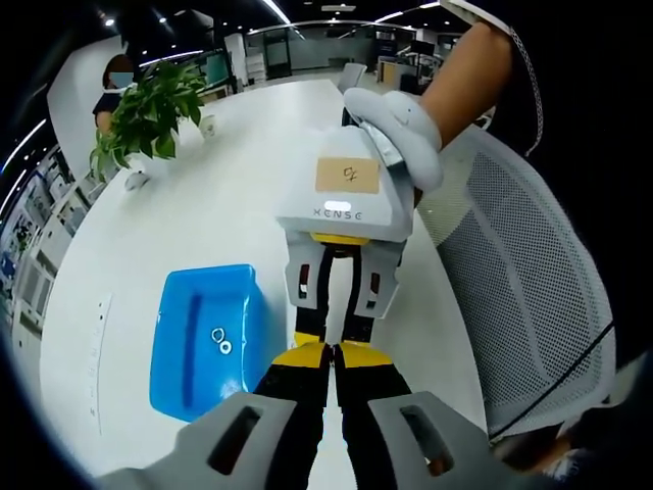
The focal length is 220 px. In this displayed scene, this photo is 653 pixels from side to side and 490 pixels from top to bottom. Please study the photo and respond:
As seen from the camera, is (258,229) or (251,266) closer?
(251,266)

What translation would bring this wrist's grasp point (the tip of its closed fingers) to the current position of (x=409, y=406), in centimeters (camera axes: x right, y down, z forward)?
(2.1, -0.9, -6.6)

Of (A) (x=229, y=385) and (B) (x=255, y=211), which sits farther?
(B) (x=255, y=211)

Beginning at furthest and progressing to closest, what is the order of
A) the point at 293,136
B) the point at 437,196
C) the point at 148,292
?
1. the point at 293,136
2. the point at 437,196
3. the point at 148,292

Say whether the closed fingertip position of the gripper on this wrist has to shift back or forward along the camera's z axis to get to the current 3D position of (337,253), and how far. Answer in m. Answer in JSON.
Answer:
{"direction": "forward", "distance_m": 0.048}

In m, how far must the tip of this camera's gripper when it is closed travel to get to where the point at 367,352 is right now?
0.029

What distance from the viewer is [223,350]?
7.87 inches

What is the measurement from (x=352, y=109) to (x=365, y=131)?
1.3 centimetres

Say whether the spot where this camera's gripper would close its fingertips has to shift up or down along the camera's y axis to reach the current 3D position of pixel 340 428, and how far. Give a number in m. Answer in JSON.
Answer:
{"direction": "down", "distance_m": 0.117}

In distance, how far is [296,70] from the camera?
453.2 centimetres

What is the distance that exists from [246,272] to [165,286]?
11.0 cm

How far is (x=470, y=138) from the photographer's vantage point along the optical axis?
246 millimetres

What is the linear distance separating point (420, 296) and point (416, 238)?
0.091 metres

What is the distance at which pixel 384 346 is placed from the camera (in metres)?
0.204

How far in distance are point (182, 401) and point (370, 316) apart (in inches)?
9.22

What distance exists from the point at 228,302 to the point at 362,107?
0.816ft

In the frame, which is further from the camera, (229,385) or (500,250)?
(500,250)

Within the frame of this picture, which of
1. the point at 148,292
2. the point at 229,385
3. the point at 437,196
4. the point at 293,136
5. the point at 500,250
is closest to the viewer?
the point at 229,385

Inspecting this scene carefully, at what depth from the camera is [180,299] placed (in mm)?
215

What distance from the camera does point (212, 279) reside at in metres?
0.217

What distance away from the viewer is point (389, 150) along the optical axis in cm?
8.4

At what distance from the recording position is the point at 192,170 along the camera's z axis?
0.465 metres

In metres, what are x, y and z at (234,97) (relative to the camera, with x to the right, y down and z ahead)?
(-0.669, -1.038, 1.134)

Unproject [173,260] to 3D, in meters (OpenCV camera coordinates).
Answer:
(-0.254, 0.024, 0.284)

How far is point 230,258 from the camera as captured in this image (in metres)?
0.283

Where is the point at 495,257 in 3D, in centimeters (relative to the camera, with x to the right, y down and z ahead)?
(22.7, 1.6, 23.2)

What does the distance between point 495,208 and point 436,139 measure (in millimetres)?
240
